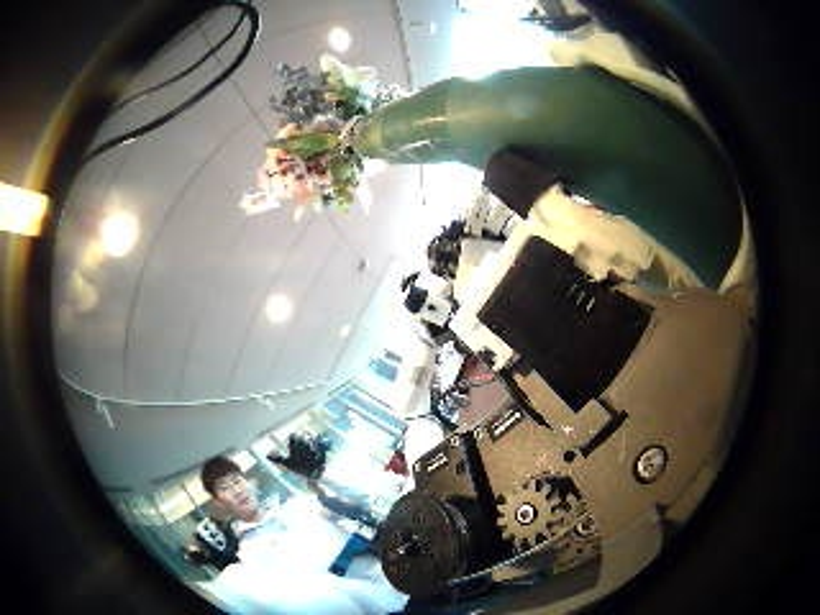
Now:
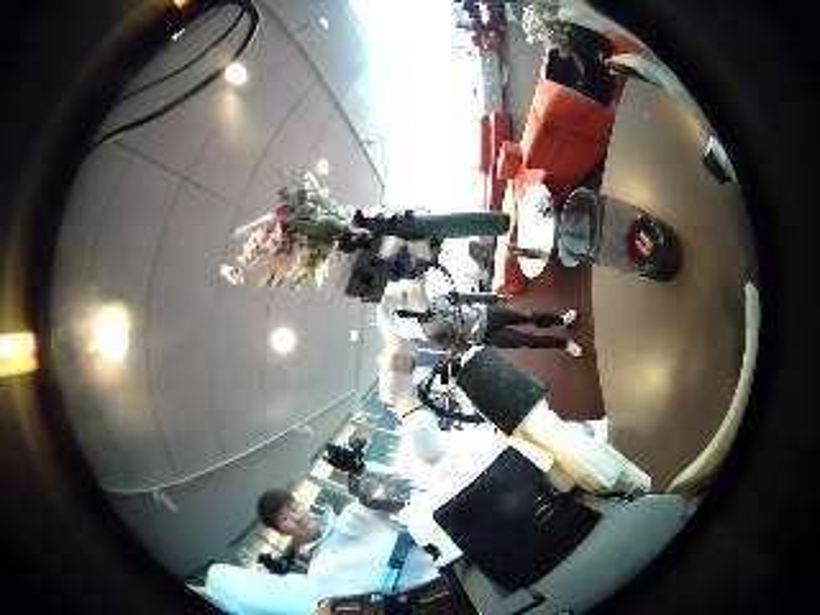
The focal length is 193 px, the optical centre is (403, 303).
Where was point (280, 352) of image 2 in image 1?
[272, 319]
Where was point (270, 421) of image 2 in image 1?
[237, 381]
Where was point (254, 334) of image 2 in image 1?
[256, 291]
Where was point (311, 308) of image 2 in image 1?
[317, 287]
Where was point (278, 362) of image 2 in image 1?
[266, 328]
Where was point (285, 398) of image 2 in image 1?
[260, 365]
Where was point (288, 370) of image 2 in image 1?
[273, 339]
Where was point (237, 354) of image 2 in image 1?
[231, 304]
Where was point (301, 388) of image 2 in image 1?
[278, 361]
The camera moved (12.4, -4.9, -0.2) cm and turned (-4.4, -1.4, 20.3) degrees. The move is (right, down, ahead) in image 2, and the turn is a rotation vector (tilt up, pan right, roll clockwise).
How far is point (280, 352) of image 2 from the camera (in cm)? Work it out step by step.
In image 1: (272, 319)
Lens distortion: too large to triangulate
Estimated depth ≈ 170.0 cm
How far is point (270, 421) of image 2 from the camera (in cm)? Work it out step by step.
In image 1: (237, 381)
Lens distortion: too large to triangulate
Estimated depth ≈ 148.1 cm
